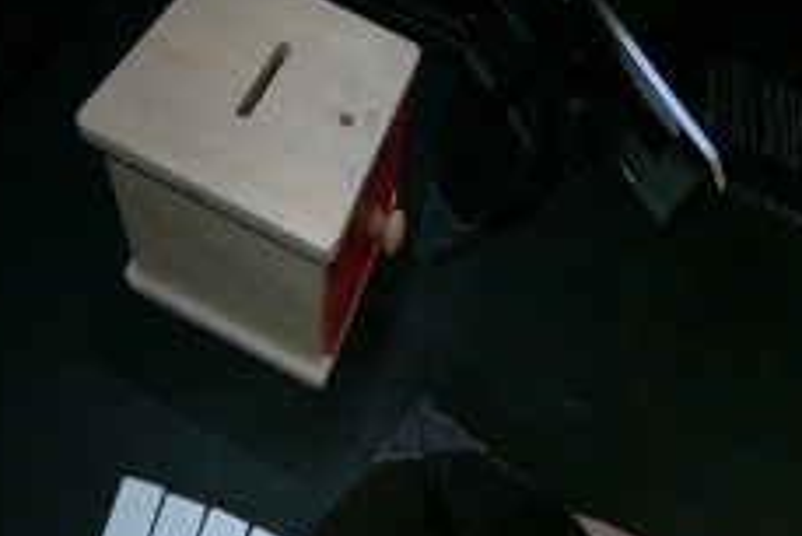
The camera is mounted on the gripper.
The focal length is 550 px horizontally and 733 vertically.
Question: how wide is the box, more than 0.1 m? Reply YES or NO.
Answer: YES

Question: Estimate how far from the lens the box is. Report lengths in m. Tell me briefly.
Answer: Estimated at 0.300 m.

